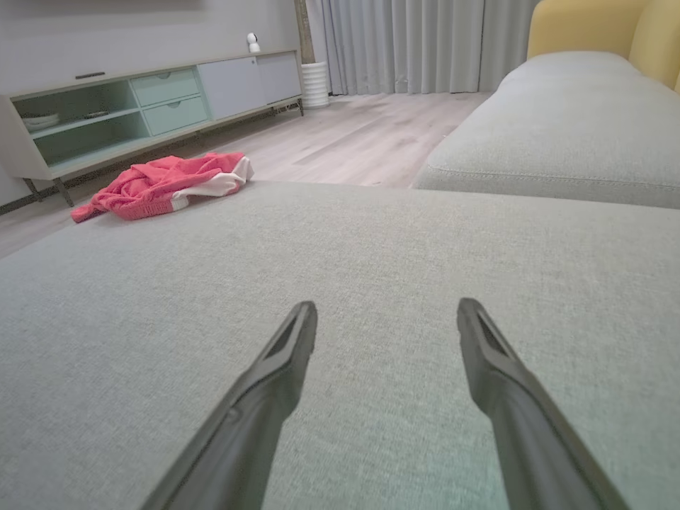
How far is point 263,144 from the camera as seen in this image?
98.03 inches

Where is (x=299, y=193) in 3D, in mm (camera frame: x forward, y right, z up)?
(454, -50, 76)

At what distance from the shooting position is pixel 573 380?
0.15 metres

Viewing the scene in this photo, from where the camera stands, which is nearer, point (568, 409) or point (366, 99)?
point (568, 409)

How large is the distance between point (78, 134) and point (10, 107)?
32.3 cm

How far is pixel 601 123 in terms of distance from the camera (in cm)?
60.1

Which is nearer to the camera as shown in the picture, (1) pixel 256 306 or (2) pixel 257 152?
(1) pixel 256 306

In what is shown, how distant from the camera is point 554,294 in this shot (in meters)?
0.20

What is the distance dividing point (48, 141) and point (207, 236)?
6.316ft

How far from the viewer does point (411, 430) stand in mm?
152

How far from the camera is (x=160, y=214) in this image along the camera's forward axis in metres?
0.45

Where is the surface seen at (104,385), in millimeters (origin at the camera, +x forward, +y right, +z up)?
(219, -142, -79)

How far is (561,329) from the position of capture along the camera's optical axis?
0.18 meters

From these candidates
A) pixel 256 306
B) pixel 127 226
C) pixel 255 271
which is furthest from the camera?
pixel 127 226

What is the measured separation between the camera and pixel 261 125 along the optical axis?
3.06 meters

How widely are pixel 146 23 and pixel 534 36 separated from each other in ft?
8.04

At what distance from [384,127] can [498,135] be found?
1.99 metres

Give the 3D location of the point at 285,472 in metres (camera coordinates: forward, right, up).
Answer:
(0.151, -0.024, -0.097)

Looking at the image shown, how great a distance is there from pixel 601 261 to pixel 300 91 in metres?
3.35

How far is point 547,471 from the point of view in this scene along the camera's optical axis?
5.3 centimetres

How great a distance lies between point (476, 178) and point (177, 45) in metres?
2.57

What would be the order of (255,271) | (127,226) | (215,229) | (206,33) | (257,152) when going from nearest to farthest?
(255,271)
(215,229)
(127,226)
(257,152)
(206,33)

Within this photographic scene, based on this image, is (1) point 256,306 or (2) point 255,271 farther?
(2) point 255,271
